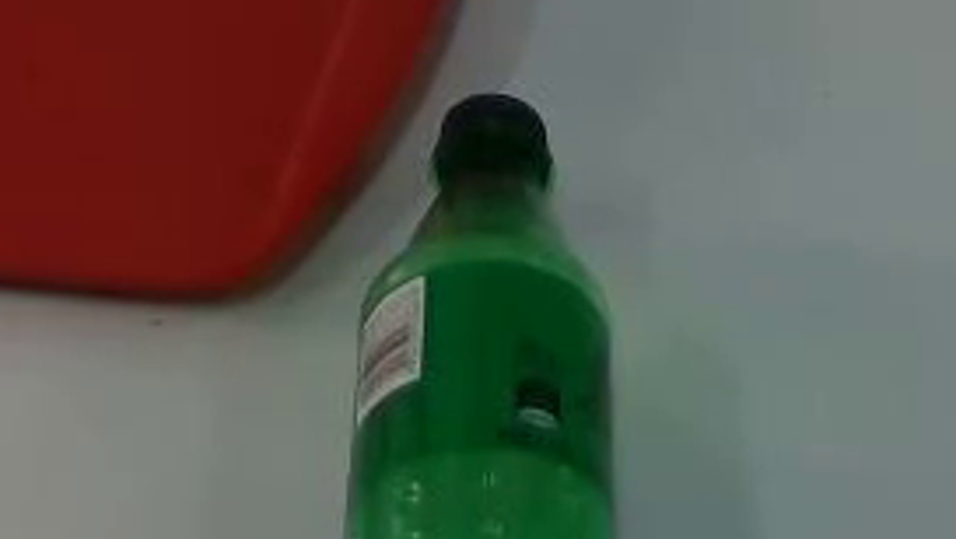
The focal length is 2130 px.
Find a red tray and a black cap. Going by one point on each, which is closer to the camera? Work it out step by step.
Red tray: pixel (12, 8), depth ≈ 64.6 cm
Black cap: pixel (492, 134), depth ≈ 54.6 cm
Comparison: 54.6 < 64.6
Closer: black cap
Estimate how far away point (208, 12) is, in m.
0.645
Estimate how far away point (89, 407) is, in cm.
54.5
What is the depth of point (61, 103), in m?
0.618
